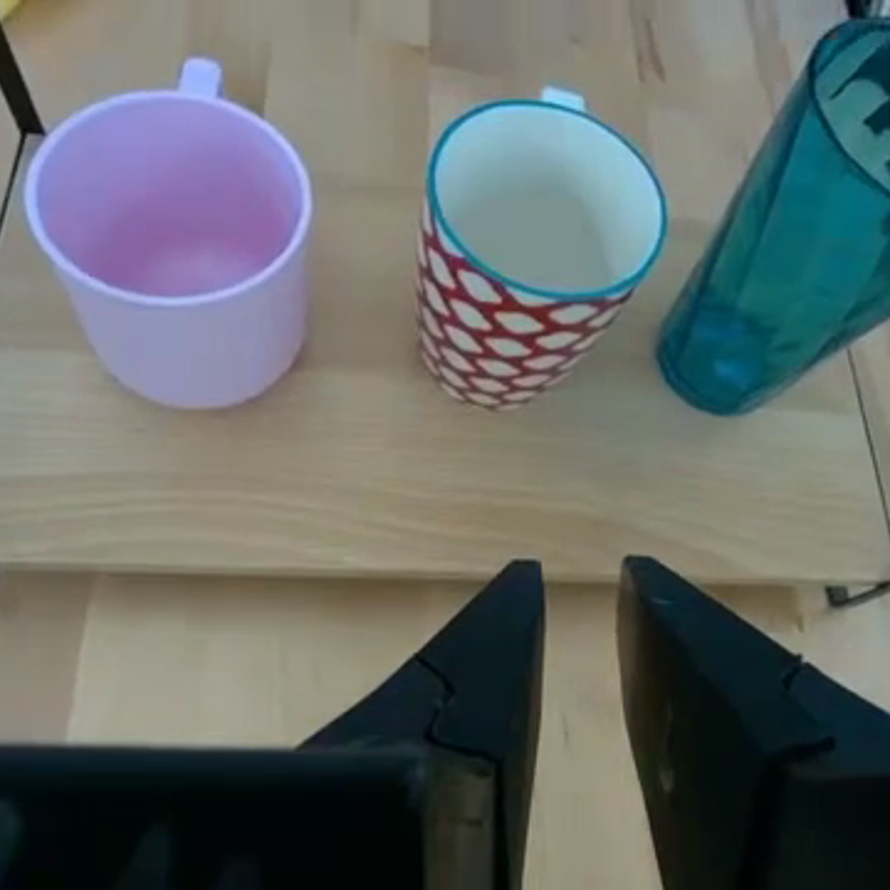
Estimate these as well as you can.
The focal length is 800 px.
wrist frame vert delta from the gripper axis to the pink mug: 1 inch up
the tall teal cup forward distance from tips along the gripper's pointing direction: 7 inches
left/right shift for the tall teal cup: 4 inches to the right
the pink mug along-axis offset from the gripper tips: 9 inches
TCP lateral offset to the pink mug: 6 inches to the left
